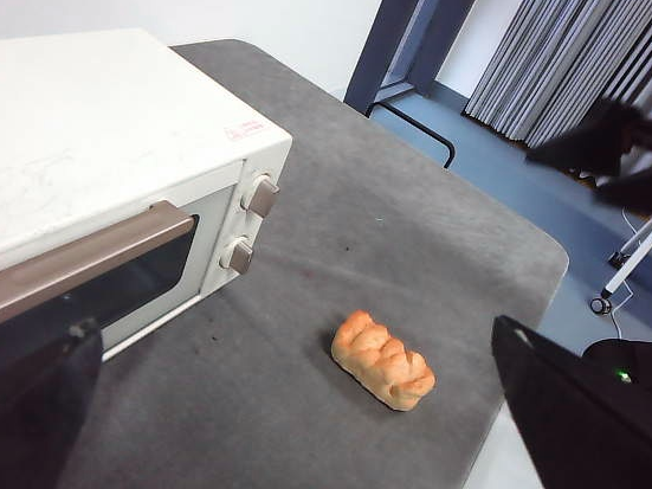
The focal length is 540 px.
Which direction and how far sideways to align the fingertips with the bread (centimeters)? Right 8.8 centimetres
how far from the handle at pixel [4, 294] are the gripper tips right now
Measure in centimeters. 20.7 centimetres
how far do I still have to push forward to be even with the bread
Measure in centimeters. 32.5 centimetres
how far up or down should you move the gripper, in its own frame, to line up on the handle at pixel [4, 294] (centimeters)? Down 6.4 centimetres
